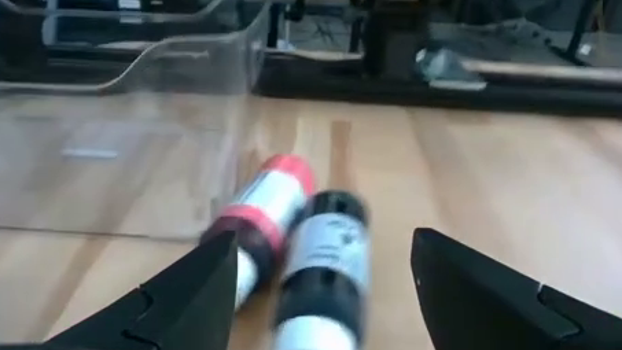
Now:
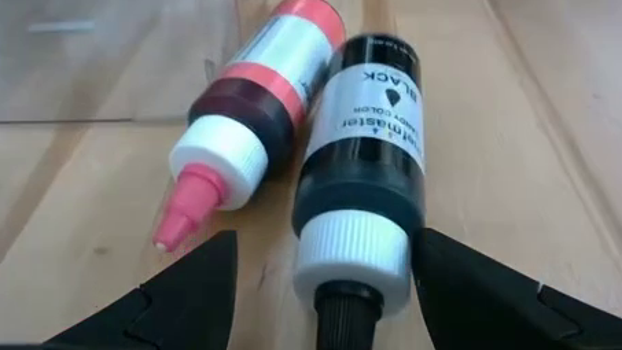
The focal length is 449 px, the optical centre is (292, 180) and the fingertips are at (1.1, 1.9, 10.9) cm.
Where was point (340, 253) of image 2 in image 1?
[306, 344]
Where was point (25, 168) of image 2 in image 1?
[59, 269]
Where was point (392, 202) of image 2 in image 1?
[341, 312]
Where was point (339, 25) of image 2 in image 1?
[312, 179]
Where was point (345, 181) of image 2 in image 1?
[310, 296]
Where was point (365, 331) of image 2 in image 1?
out of view
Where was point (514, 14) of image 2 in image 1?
[444, 176]
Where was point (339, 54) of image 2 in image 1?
[311, 202]
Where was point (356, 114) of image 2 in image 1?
[320, 250]
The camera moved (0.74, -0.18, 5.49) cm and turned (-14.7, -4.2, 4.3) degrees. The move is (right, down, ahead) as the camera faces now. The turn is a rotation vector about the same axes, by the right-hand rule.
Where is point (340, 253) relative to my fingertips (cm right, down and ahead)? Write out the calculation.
In image 1: (306, 344)
Lens distortion: small
With the camera's turn undone = (306, 344) rotated by (14.7, 4.2, -4.3) degrees = (345, 220)
Shift in y = 220 - 253 = -33 px
Pixels from centre = 220 - 180 = 40 px
Depth = (focal length * move down - pixels from centre * move ahead) / shift = (449 * (-0.18) - 40 * 5.49) / (-33) = (-80.82 - 219.6) / (-33) = -300.42 / (-33) = 9.1 cm
Right of the camera = (x - centre x) * depth / focal length = (340 - 292) * 9.1 / 449 = 1.0 cm
Down from the camera = (y - centre y) * depth / focal length = (253 - 180) * 9.1 / 449 = 1.5 cm
From the fingertips = (right, down, depth) - fingertips = (1.0, 1.5, 9.1) - (1.1, 1.9, 10.9) = (-0.1, -0.4, -1.8) cm
Between the fingers? yes
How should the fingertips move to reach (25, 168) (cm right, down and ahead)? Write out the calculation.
In image 1: (59, 269)
Lens distortion: small
With the camera's turn undone = (59, 269) rotated by (14.7, 4.2, -4.3) degrees = (106, 167)
Shift in x = 106 - 25 = 81 px
Pixels from centre = 106 - 292 = -186 px
Depth = (focal length * move right - pixels from centre * move ahead) / shift = (449 * 0.74 - (-186) * 5.49) / 81 = (332.26 - (-1021.14)) / 81 = 1353.4 / 81 = 16.7 cm
Right of the camera = (x - centre x) * depth / focal length = (25 - 292) * 16.7 / 449 = -9.9 cm
Down from the camera = (y - centre y) * depth / focal length = (168 - 180) * 16.7 / 449 = -0.4 cm
From the fingertips = (right, down, depth) - fingertips = (-9.9, -0.4, 16.7) - (1.1, 1.9, 10.9) = (-11.0, -2.3, 5.8) cm
Between the fingers? no
